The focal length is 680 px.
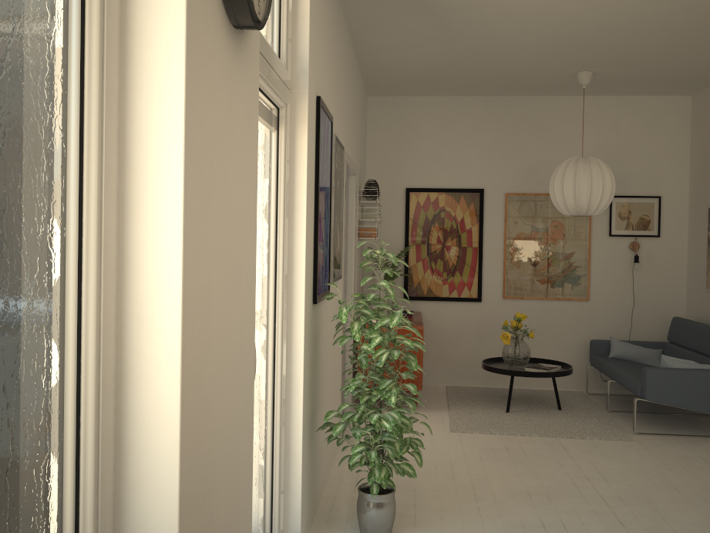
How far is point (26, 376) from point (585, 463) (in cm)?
406

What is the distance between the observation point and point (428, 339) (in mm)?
6945

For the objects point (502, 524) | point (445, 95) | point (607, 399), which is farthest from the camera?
point (445, 95)

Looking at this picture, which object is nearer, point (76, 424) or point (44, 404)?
point (44, 404)

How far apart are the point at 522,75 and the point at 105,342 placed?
5.33 metres

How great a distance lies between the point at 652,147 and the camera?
22.0ft

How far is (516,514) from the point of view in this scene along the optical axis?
360cm

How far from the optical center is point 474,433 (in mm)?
5128

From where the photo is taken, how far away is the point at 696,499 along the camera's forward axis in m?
3.88

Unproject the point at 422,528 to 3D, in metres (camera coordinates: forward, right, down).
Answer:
(3.40, 0.33, 1.29)

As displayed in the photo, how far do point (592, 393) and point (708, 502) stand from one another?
2.75m

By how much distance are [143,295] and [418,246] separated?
5.61 meters

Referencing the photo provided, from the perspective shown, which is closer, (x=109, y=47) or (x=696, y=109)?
(x=109, y=47)

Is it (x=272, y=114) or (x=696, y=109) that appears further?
(x=696, y=109)

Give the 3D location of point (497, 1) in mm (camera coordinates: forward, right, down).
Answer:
(4185, 875, -1624)

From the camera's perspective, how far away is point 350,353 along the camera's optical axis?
5639 millimetres

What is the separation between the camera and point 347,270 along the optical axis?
5.62m

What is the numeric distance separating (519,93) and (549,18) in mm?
2236

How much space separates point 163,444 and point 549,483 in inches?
127

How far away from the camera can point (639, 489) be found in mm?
4027

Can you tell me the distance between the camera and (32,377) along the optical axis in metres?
1.17

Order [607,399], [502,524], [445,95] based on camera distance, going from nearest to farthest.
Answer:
1. [502,524]
2. [607,399]
3. [445,95]

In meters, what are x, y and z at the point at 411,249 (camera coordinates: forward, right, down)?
(6.91, 0.57, -0.17)
